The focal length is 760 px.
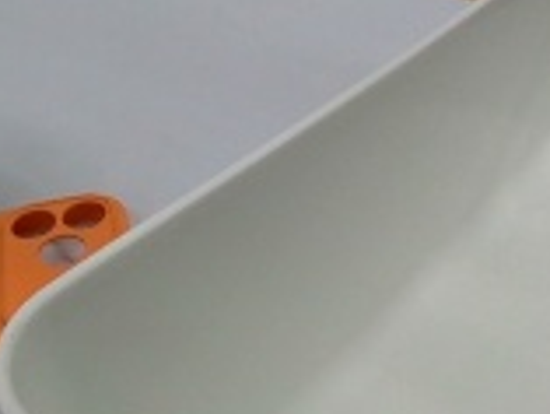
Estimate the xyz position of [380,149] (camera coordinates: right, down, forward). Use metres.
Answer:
(0.029, -0.016, 0.211)

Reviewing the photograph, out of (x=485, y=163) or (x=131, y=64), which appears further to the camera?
(x=131, y=64)

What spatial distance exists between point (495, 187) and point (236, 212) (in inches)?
6.11

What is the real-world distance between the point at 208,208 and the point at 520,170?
0.597 ft

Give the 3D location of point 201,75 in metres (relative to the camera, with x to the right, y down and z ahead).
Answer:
(-0.039, -0.069, 0.395)

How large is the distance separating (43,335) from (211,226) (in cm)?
4.4

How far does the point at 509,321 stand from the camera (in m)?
0.25

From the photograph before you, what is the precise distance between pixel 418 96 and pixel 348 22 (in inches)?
9.19

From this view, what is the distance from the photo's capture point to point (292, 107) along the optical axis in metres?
0.37

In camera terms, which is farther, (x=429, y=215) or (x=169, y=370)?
(x=429, y=215)

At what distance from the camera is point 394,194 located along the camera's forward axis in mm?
230

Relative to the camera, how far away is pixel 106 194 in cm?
31.8

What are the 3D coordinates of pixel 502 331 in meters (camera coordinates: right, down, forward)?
(0.071, 0.039, 0.251)

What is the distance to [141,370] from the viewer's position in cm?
16.6

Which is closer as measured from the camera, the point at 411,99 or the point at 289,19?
the point at 411,99

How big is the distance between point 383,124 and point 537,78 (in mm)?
114

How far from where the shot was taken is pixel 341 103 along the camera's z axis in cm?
18.7

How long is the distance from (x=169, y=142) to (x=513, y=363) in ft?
0.58

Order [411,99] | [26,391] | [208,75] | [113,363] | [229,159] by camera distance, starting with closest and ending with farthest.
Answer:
[26,391]
[113,363]
[411,99]
[229,159]
[208,75]

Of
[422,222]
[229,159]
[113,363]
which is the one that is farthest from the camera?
[229,159]

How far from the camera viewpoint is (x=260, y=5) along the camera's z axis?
18.32 inches

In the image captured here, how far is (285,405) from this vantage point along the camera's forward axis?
222 mm

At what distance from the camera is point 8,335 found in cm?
12.9
